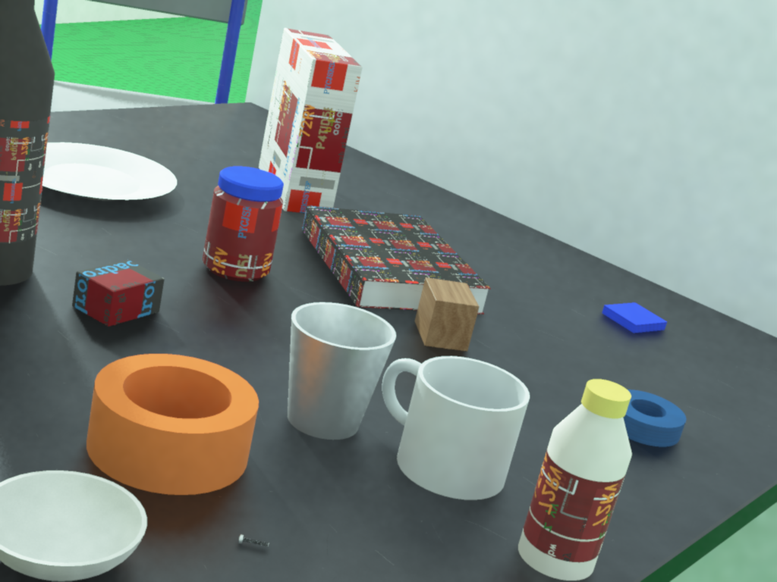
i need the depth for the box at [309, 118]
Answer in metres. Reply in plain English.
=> Around 1.350 meters.
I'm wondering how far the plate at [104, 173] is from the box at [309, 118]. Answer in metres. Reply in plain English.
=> approx 0.245 meters
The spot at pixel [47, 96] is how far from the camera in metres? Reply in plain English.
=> Estimated at 1.003 meters.
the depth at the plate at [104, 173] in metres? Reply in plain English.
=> Maybe 1.364 meters.
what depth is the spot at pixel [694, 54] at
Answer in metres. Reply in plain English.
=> About 1.362 meters from the camera.
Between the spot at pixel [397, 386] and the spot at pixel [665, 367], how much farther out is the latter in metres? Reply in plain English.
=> Something like 0.171 meters.
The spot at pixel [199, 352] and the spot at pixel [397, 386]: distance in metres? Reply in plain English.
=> Close to 0.172 meters.
